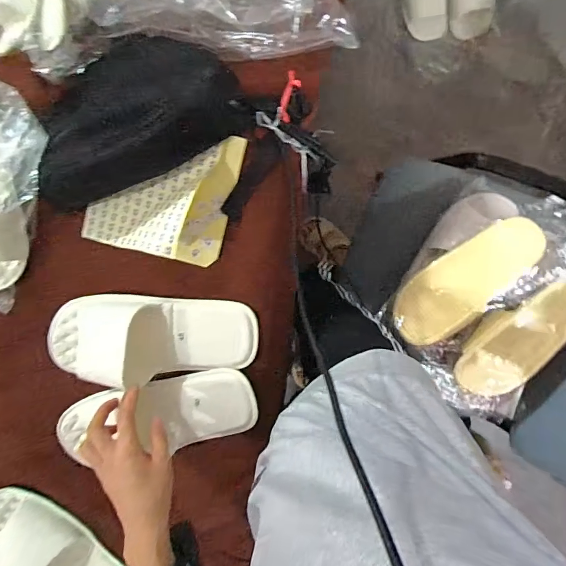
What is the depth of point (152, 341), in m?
0.506
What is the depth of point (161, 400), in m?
0.517
